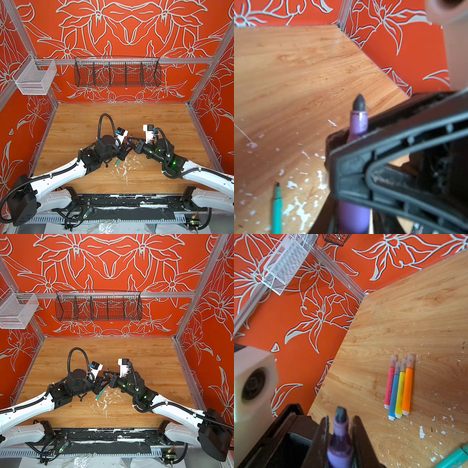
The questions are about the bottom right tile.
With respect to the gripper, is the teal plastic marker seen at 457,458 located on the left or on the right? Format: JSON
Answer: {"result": "right"}
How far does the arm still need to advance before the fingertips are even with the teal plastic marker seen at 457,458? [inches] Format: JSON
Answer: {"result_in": 2.1}
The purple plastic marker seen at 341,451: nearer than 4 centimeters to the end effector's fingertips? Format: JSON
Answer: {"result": true}
